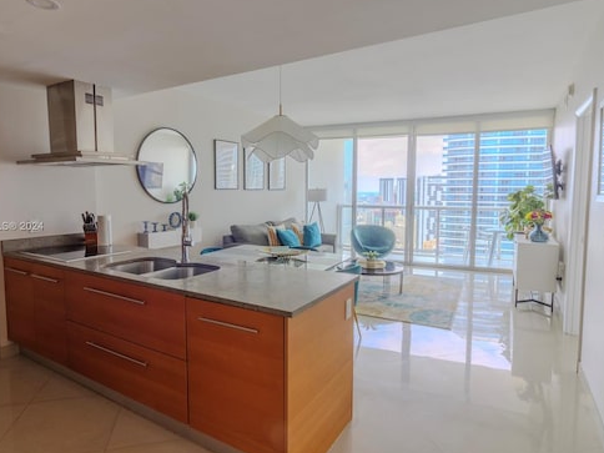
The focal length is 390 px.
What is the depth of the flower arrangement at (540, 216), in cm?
435.9
